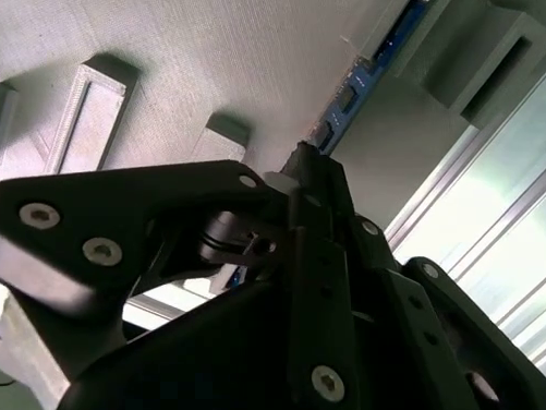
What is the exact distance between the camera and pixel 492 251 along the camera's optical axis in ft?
0.671

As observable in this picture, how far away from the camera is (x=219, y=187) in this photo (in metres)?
0.108

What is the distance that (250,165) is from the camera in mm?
177

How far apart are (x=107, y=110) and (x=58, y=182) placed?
0.081m

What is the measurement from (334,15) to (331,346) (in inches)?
4.62

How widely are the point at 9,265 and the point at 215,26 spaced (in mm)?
110

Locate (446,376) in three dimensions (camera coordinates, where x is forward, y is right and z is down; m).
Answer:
(0.077, 0.031, 0.031)

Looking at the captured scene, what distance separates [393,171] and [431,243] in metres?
0.048

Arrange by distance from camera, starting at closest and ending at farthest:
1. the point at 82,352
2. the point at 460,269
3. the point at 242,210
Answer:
the point at 82,352 < the point at 242,210 < the point at 460,269

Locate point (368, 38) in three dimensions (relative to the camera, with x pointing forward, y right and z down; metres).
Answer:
(0.132, 0.030, -0.051)

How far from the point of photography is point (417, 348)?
8.1cm

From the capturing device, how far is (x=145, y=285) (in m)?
0.097

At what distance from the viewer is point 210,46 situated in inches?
6.07

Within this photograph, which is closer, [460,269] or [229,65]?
[229,65]

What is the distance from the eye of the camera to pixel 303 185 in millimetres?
135

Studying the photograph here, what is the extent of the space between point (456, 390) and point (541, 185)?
0.147 meters

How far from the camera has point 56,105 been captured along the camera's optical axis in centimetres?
16.6

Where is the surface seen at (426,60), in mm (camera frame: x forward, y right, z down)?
(155, 56, -53)

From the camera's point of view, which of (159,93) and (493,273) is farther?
(493,273)

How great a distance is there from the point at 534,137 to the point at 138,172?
0.161m

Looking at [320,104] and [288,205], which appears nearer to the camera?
[288,205]

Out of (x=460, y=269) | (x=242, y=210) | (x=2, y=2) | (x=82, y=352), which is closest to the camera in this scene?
(x=82, y=352)

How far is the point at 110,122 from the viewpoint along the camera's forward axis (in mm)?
159
